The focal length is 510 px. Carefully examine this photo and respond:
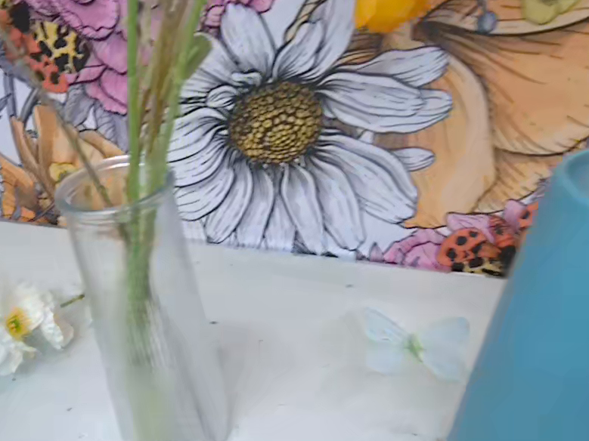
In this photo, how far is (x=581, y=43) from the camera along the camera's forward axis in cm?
46.6

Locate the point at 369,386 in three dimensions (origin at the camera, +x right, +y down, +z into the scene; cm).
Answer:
(6.3, 13.4, 42.0)

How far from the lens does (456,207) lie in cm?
55.1

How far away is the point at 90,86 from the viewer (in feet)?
1.942

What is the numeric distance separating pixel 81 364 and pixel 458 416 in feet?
1.095

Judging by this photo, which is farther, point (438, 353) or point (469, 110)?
point (469, 110)

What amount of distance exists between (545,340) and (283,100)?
1.206 feet

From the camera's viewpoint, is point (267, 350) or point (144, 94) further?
point (267, 350)

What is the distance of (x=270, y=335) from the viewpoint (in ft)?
1.557

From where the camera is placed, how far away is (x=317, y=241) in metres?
0.609

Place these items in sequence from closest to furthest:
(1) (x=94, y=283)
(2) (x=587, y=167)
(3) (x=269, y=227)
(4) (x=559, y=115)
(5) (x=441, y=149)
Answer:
(2) (x=587, y=167) < (1) (x=94, y=283) < (4) (x=559, y=115) < (5) (x=441, y=149) < (3) (x=269, y=227)

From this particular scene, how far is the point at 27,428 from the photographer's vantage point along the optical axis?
0.386 meters

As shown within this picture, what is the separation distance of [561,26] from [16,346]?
1.674 feet

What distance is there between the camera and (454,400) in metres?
0.406

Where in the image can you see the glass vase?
(148, 330)

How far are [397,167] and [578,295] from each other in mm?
331

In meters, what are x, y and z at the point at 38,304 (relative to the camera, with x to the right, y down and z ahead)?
(-0.234, 0.072, 0.440)

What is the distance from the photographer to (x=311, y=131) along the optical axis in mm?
553
